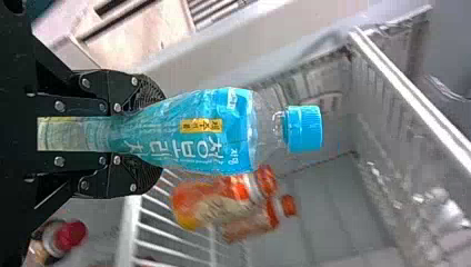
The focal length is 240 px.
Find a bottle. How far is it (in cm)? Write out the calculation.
Location: (214, 203)
Opposite edges: (174, 209), (276, 186)
Size in the image = √((276 - 174)² + (209 - 186)²) = 105 px
Real size ≈ 12.7 cm
Depth = focal length · real size / size in the image = 240 · 12.7 / 105 = 29.0 cm
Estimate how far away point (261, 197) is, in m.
0.290
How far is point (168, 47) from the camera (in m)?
0.306
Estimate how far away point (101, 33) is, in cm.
107.0
